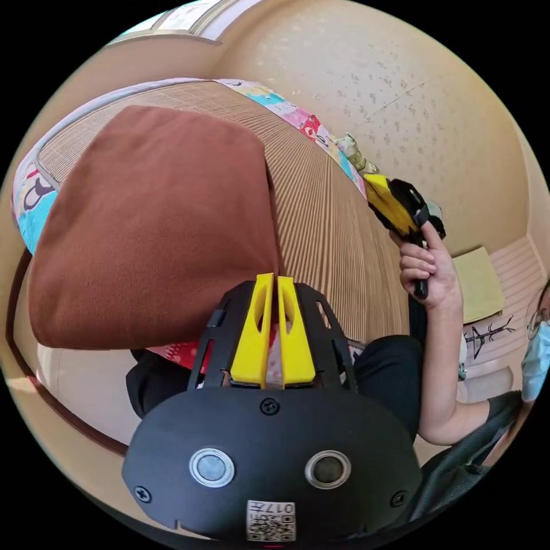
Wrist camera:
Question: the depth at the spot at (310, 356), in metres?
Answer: 0.069 metres

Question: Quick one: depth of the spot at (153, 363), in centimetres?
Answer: 14.7 centimetres

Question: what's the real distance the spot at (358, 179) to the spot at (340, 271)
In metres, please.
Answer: 1.059 metres

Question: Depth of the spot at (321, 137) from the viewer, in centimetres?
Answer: 80.0 centimetres

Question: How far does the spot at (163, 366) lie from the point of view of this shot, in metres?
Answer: 0.149 metres

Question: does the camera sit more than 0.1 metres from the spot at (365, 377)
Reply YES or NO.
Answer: YES

